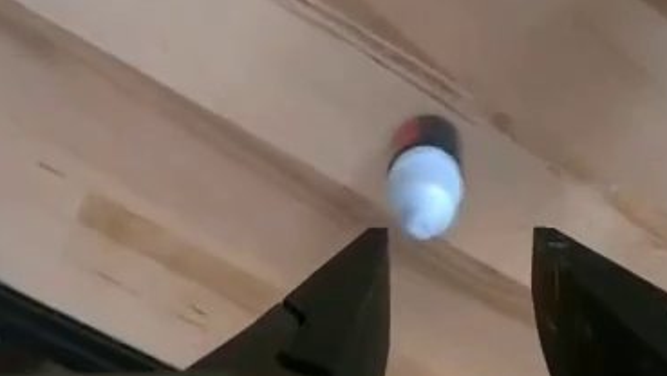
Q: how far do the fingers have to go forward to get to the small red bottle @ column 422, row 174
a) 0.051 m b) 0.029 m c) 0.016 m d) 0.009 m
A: b) 0.029 m
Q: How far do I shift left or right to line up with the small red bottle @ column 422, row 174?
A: left by 0.008 m
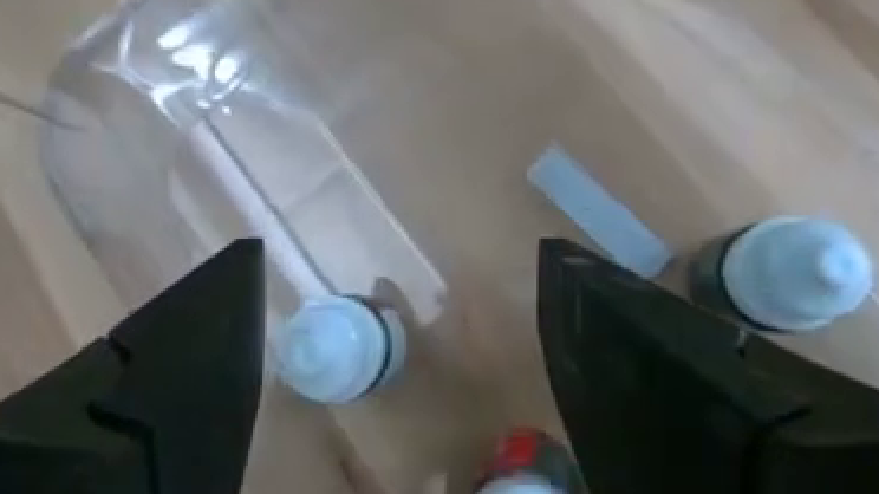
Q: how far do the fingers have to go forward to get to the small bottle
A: 0.007 m
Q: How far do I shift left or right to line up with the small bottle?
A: left by 0.011 m
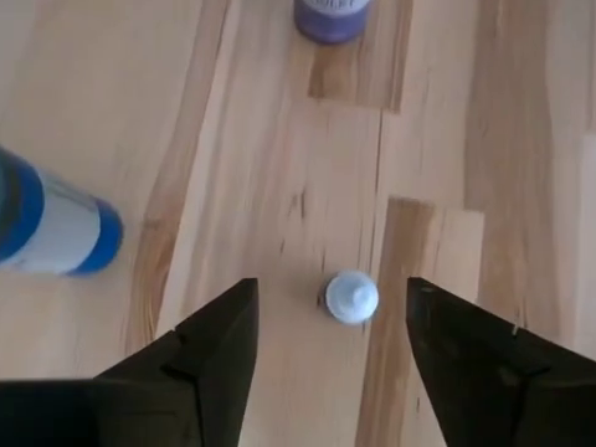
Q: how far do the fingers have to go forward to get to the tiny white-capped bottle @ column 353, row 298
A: 0.019 m
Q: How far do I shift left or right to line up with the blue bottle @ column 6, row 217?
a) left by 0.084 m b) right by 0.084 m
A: a) left by 0.084 m
